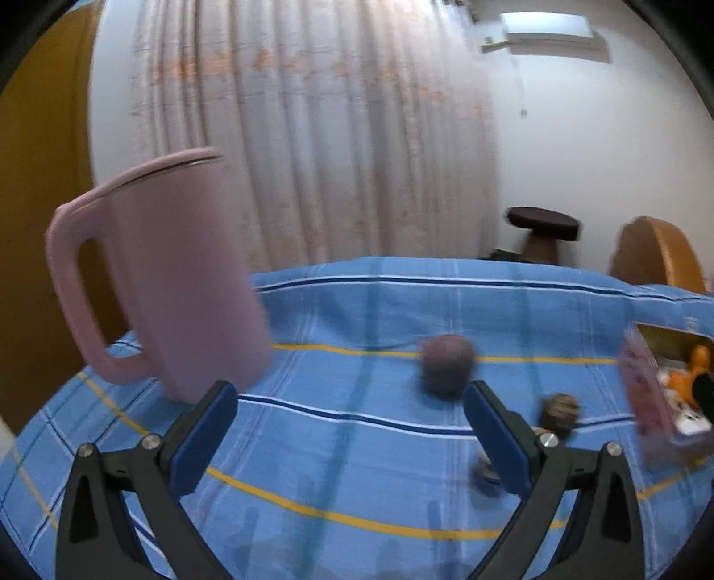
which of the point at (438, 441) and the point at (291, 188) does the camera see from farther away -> point at (291, 188)
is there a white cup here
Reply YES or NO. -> NO.
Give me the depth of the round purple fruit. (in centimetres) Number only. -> 19.0
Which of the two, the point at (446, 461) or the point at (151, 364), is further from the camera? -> point at (151, 364)
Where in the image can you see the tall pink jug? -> (165, 277)
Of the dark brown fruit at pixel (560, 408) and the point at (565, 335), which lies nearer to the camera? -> dark brown fruit at pixel (560, 408)
